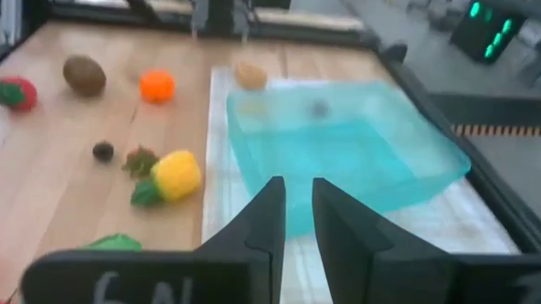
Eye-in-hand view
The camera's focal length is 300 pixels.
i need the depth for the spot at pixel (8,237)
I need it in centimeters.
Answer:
27.4 cm
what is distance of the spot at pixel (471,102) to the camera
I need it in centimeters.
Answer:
215.8 cm
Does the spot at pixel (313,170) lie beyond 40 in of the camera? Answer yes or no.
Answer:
no
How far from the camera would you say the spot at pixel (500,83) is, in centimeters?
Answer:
246.6 cm
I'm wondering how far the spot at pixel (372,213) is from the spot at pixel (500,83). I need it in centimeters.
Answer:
310.7 cm
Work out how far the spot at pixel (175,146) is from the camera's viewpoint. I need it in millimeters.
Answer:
394 mm
